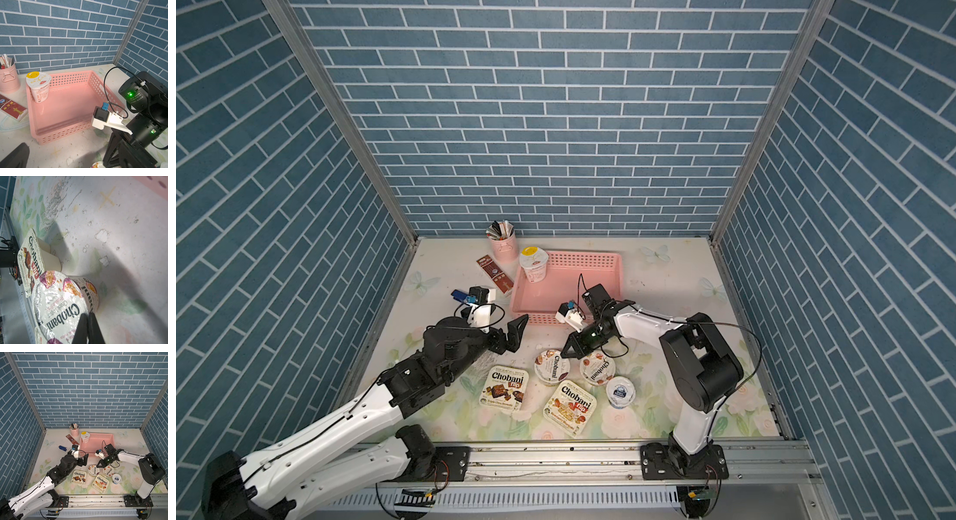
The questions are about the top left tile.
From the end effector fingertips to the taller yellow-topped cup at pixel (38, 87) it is 10.8 inches.
